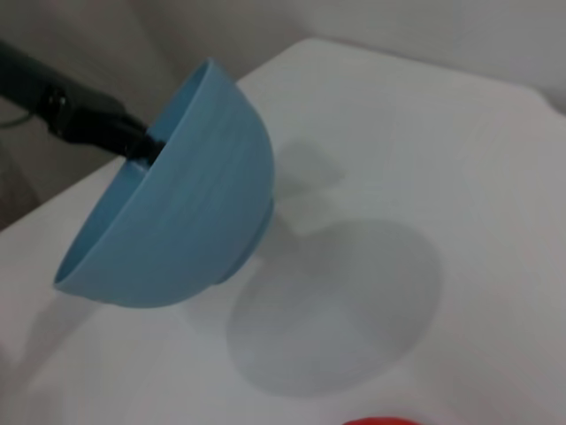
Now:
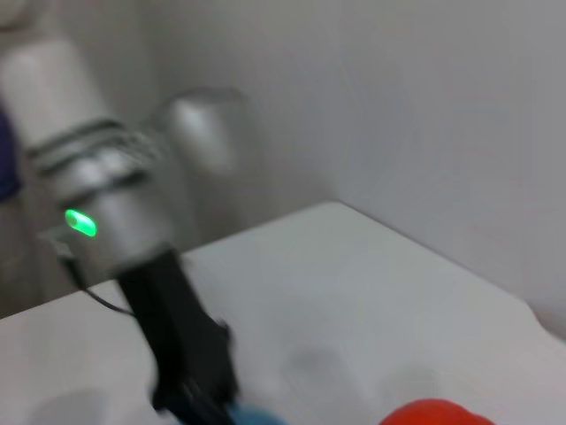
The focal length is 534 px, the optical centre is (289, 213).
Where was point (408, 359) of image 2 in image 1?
[399, 176]
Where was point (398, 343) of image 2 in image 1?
[387, 161]
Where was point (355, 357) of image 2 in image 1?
[341, 189]
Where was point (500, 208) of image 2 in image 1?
out of view
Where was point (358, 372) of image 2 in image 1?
[345, 204]
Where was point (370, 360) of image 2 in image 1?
[358, 188]
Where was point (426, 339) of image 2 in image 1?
[419, 149]
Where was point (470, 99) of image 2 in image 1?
out of view
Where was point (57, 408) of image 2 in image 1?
[36, 319]
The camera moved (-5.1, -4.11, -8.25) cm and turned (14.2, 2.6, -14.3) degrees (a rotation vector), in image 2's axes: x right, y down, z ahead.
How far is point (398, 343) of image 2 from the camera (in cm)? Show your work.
Match in image 1: (387, 161)
Lens distortion: small
Without the rotation = (387, 161) rotated by (-14.2, -2.6, 14.3) degrees = (357, 316)
Disparity in x = 357 − 398 = -41 px
Pixels from centre = 357 − 289 = 68 px
Depth = (focal length × move right − pixels from centre × move ahead) ÷ disparity = (534 × (-5.1) − 68 × (-8.25)) ÷ (-41) = (-2723.4 − (-561)) ÷ (-41) = -2162.4 ÷ (-41) = 52.7 cm
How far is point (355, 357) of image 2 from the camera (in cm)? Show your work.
Match in image 1: (341, 189)
Lens distortion: small
Without the rotation = (341, 189) rotated by (-14.2, -2.6, 14.3) degrees = (305, 332)
Disparity in x = 305 − 355 = -50 px
Pixels from centre = 305 − 289 = 16 px
Depth = (focal length × move right − pixels from centre × move ahead) ÷ disparity = (534 × (-5.1) − 16 × (-8.25)) ÷ (-50) = (-2723.4 − (-132)) ÷ (-50) = -2591.4 ÷ (-50) = 51.8 cm
